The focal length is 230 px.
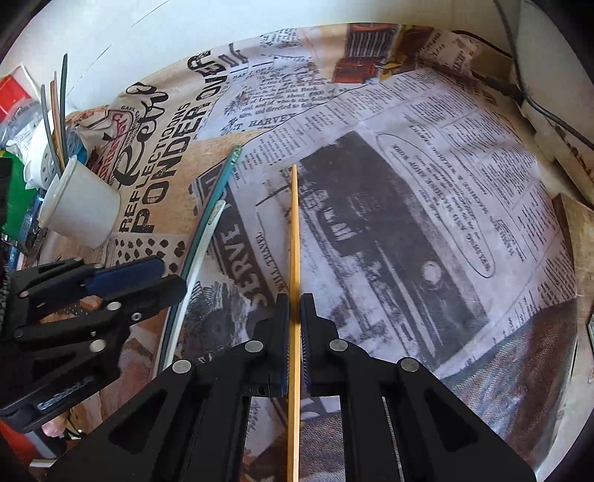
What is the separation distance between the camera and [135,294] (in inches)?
3.91

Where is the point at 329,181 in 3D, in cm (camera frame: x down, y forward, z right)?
(-4.4, 15.3, 2.7)

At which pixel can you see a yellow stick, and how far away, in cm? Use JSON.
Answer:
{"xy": [294, 230], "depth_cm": 14.1}

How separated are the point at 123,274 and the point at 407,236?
18.0 cm

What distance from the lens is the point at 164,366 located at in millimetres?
135

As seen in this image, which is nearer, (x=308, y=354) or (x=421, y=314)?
(x=308, y=354)

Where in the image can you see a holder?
(48, 156)

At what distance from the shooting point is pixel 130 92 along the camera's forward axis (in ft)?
0.844

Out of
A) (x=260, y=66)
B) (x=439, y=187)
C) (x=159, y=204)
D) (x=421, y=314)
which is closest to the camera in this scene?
(x=421, y=314)

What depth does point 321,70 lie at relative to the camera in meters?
0.214

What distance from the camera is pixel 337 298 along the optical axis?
0.415ft

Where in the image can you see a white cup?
[80, 208]

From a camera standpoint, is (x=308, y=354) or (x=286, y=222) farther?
(x=286, y=222)

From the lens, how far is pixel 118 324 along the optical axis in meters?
0.078

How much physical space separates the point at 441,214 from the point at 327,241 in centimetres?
7.8

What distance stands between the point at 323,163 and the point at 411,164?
6.6cm

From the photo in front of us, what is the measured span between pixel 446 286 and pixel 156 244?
0.224 meters

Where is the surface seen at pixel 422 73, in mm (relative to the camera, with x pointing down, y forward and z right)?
(-203, 179, 155)

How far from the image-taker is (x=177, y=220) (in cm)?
18.2

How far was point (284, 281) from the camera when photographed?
0.137 m
